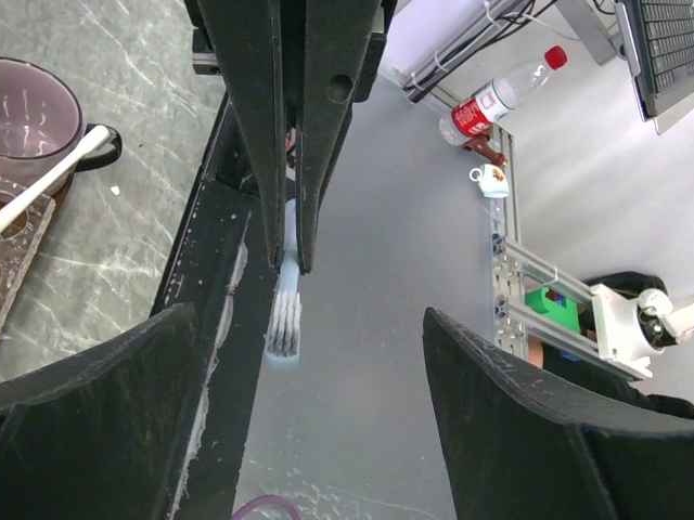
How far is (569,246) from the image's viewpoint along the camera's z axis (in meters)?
1.61

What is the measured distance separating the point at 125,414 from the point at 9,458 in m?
0.04

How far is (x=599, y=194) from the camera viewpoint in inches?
54.34

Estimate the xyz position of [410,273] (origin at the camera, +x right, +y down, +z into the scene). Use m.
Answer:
(0.091, 0.020, 0.687)

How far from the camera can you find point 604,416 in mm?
69

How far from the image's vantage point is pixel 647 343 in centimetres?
87.4

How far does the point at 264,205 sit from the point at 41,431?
120 mm

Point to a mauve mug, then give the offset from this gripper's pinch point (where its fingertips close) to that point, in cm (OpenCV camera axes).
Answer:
(10, 108), offset (-27.4, -14.7, 23.4)

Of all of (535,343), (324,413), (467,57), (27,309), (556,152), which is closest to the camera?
(27,309)

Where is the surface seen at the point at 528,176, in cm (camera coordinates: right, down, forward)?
(49.7, -23.1, 130.5)

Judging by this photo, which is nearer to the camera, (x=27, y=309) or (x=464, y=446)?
(x=464, y=446)

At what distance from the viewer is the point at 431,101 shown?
34.11 inches

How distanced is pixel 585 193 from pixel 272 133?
55.69 inches

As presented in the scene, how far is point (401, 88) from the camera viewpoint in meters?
0.84

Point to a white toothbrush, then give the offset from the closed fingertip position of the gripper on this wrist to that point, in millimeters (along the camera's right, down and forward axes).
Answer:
[21, 199], offset (-216, -61, 167)

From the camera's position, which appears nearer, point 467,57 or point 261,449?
point 261,449

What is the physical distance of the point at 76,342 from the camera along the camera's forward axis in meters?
0.41

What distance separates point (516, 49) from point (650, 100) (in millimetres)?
333

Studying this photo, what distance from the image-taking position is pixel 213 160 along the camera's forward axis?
555 mm
